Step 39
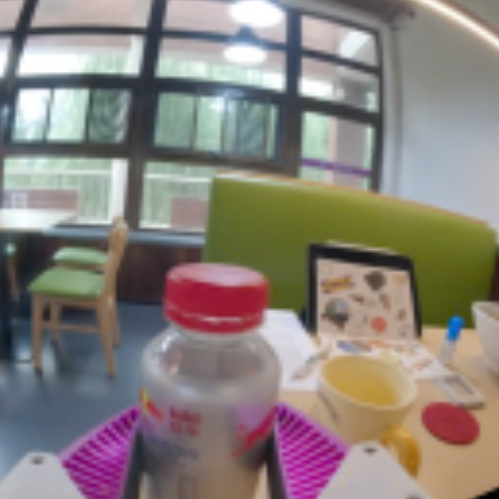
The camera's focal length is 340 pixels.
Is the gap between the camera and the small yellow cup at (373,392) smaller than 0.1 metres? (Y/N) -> N
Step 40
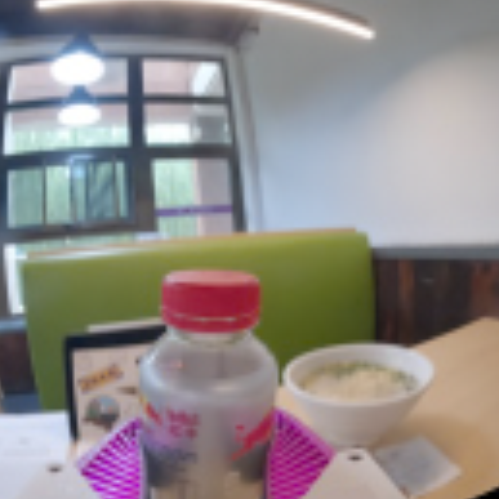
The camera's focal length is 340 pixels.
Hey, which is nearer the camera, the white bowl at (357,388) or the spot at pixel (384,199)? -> The white bowl at (357,388)
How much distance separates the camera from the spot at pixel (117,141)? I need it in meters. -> Approx. 2.77 metres
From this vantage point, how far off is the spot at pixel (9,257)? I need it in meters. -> Approx. 2.32 metres
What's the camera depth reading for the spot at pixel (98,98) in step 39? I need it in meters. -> Approx. 2.61 metres
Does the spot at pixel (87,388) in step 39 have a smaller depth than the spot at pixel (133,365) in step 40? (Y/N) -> N
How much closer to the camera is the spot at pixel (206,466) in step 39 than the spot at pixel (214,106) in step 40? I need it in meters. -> 3.09 metres
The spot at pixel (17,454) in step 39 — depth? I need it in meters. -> Approx. 0.94 metres
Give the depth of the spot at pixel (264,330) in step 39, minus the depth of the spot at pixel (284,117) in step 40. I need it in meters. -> -1.92 metres
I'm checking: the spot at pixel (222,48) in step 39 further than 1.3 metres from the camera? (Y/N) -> Y
